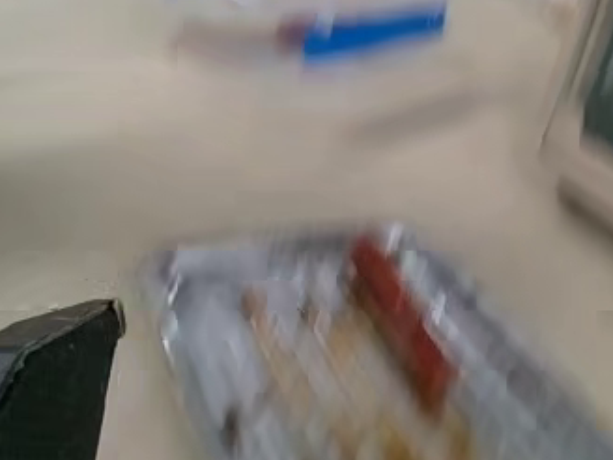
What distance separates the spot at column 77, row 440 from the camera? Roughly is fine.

9 centimetres

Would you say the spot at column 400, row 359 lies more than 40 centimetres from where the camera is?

No

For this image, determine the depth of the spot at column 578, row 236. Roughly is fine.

43 centimetres

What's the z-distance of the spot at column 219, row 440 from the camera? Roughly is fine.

26 centimetres

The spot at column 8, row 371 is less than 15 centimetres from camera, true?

Yes

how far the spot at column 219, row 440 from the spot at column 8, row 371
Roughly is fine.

20 centimetres

